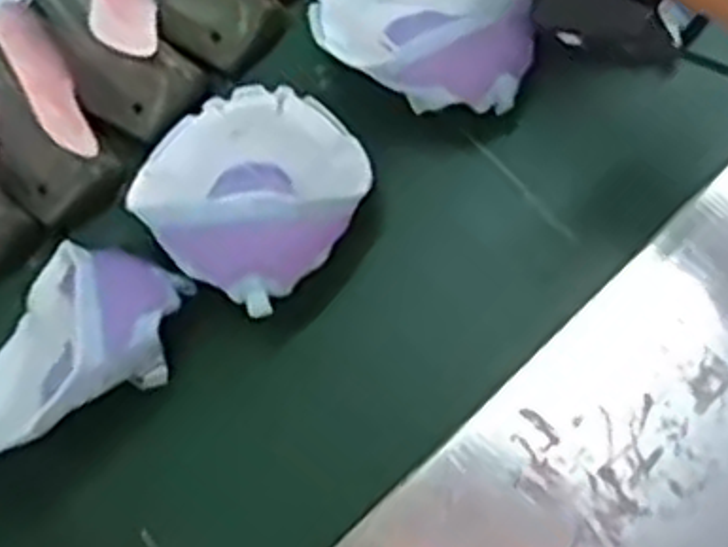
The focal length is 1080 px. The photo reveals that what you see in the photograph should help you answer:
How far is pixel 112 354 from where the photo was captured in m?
0.65

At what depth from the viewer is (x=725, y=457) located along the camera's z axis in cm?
58.8

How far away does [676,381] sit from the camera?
2.007 feet

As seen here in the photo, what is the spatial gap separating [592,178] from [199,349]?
0.903ft

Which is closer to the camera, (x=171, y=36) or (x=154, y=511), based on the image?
(x=154, y=511)

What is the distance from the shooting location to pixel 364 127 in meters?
0.73

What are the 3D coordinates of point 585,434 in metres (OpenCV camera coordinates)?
(0.129, 0.094, 0.622)

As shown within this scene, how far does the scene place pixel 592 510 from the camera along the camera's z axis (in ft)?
2.00

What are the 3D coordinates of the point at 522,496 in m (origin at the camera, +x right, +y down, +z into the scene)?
(0.092, 0.128, 0.622)

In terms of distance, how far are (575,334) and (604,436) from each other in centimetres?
6.2

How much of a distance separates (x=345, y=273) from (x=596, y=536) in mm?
231

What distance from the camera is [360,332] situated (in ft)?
2.30

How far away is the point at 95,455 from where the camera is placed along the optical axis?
0.72 meters

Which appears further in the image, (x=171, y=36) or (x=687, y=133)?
(x=171, y=36)

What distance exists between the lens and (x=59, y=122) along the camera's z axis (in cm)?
73.8

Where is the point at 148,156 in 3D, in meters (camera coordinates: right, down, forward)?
(-0.139, -0.079, 0.747)

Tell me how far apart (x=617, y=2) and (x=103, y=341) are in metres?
0.35

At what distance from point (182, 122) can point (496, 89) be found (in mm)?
216

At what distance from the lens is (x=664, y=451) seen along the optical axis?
602 mm

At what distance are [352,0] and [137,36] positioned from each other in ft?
0.47
